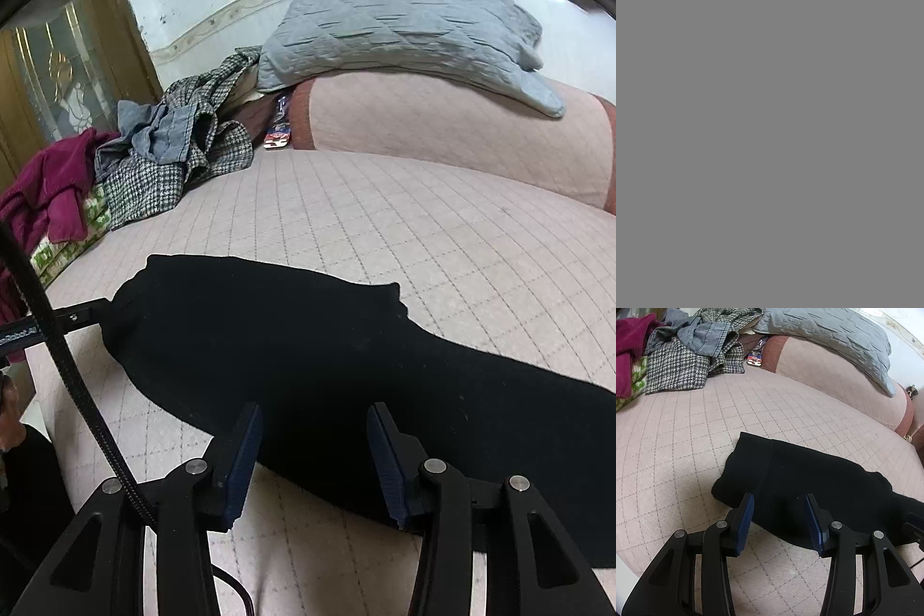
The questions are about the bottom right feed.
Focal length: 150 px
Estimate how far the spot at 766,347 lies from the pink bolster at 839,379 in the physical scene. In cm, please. My estimate is 34.2 cm.
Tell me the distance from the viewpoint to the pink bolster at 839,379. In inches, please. 18.4 in or so.
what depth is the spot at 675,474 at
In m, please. The camera is 0.171 m from the spot at 675,474.
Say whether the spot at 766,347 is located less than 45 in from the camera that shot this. yes
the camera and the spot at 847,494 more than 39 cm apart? no
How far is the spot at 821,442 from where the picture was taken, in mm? I'd estimate 290 mm.
